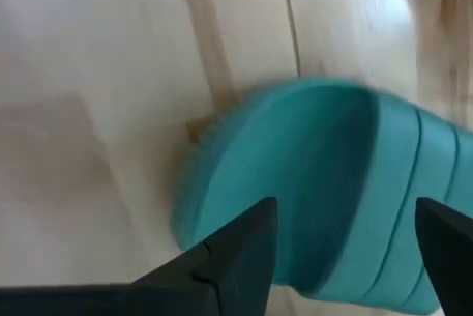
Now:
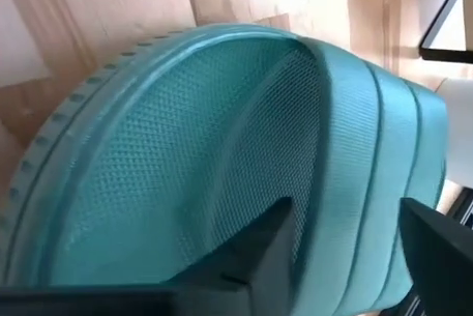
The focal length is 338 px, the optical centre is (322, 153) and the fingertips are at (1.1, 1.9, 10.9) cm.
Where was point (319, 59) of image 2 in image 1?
[374, 102]
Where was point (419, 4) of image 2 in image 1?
out of view
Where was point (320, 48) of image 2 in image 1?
[377, 94]
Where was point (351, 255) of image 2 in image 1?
[384, 251]
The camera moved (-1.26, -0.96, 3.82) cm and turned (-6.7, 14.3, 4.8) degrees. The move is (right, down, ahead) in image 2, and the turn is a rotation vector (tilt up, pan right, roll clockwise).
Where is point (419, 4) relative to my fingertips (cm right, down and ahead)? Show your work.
Match in image 1: out of view, so can't triangulate
Depth by eye ≈ 23.1 cm
Right of the camera = (x − centre x) × depth ÷ focal length = (419 − 322) × 23.1 ÷ 338 = 6.6 cm
Down from the camera = (y − centre y) × depth ÷ focal length = (4 − 153) × 23.1 ÷ 338 = -10.2 cm
From the fingertips = (right, down, depth) − fingertips = (6.6, -10.2, 23.1) − (1.1, 1.9, 10.9) = (5.5, -12.1, 12.2) cm
Between the fingers? no
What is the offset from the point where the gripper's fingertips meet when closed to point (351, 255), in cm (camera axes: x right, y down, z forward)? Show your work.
Match in image 1: (384, 251)
Lens distortion: small
Corrected for the turn = (384, 251) rotated by (6.7, -14.3, -4.8) degrees = (304, 206)
Disparity in y = 206 − 255 = -49 px
Pixels from centre = 206 − 153 = 53 px
Depth = (focal length × move down − pixels from centre × move ahead) ÷ disparity = (338 × (-0.96) − 53 × 3.82) ÷ (-49) = (-324.48 − 202.46) ÷ (-49) = -526.94 ÷ (-49) = 10.8 cm
Right of the camera = (x − centre x) × depth ÷ focal length = (351 − 322) × 10.8 ÷ 338 = 0.9 cm
Down from the camera = (y − centre y) × depth ÷ focal length = (255 − 153) × 10.8 ÷ 338 = 3.3 cm
From the fingertips = (right, down, depth) − fingertips = (0.9, 3.3, 10.8) − (1.1, 1.9, 10.9) = (-0.2, 1.4, -0.1) cm
Between the fingers? maybe
